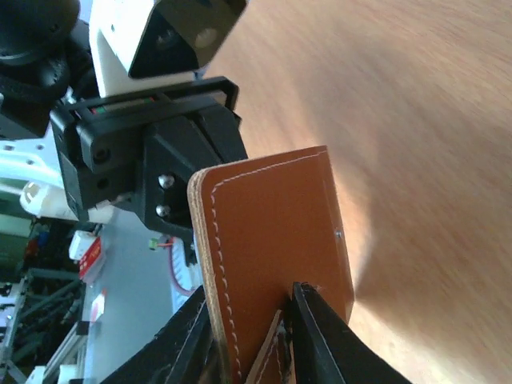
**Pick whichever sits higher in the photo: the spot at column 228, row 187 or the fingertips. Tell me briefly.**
In the photo, the spot at column 228, row 187 appears higher than the fingertips.

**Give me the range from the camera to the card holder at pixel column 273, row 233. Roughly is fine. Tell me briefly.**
Around 0.10 m.

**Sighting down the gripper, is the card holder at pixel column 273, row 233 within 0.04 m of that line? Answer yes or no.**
yes

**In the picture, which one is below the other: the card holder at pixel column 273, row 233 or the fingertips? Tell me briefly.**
In the picture, the fingertips are below the card holder at pixel column 273, row 233.

